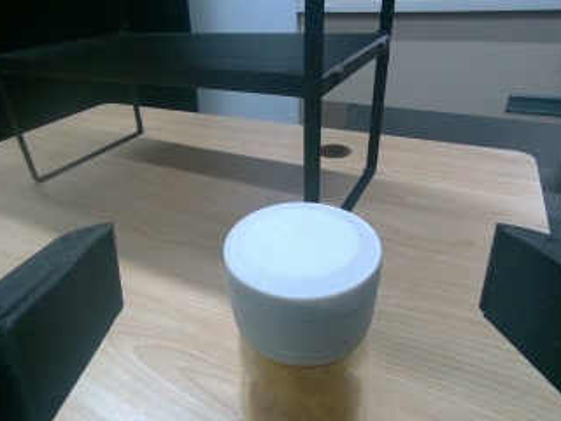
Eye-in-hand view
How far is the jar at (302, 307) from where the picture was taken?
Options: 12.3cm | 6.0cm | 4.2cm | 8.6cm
12.3cm
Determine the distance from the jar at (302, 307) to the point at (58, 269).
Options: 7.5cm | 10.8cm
7.5cm
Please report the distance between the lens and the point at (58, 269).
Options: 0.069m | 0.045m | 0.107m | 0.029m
0.069m
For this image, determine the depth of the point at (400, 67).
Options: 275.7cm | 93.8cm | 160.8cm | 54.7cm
160.8cm
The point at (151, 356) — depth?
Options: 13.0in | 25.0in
13.0in
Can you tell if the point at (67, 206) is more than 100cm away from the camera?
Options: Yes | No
No
